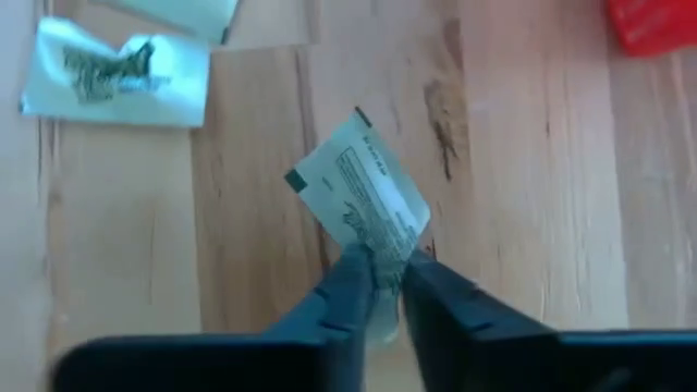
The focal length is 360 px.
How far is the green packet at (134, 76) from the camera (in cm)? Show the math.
Real size ~ 4.7 cm
Opposite edges: (31, 65), (207, 84)
Size in the image = sqrt((207 - 31)**2 + (84 - 65)**2) = 177 px
Distance = focal length * real size / size in the image = 360 * 4.7 / 177 = 9.6 cm
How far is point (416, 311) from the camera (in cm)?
8.5
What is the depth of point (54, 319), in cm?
9.6
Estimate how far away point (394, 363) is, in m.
0.097
